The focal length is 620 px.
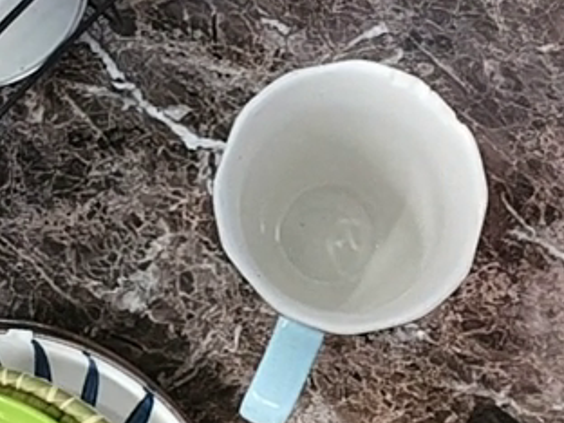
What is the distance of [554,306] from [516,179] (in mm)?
65

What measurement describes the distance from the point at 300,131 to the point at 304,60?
0.121m

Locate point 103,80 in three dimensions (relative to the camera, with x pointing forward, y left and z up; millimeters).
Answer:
(305, 92, 67)

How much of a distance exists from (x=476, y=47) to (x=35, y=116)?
0.235 m

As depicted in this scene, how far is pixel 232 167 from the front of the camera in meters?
0.184

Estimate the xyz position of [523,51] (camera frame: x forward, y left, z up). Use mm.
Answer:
(307, -130, 81)

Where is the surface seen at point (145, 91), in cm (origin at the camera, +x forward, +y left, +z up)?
(30.4, 6.9, 6.1)

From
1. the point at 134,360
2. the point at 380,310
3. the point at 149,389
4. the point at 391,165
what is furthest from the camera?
the point at 134,360

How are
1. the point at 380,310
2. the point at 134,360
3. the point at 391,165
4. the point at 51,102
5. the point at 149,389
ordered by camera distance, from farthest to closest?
the point at 51,102 → the point at 134,360 → the point at 149,389 → the point at 391,165 → the point at 380,310

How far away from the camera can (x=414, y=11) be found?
1.019ft

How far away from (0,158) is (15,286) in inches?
2.68

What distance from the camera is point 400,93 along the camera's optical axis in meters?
0.190

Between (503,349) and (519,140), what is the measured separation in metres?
0.103

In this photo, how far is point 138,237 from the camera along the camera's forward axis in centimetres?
29.3

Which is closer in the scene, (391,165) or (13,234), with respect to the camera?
(391,165)

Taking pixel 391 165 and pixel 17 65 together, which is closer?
pixel 391 165

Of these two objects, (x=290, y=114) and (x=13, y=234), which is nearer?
(x=290, y=114)

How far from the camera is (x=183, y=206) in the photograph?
295 millimetres

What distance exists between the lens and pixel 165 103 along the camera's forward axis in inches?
11.94

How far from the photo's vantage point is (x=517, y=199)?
0.295 m

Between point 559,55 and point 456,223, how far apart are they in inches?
7.00

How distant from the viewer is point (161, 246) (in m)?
0.292

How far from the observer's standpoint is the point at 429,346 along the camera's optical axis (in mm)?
284
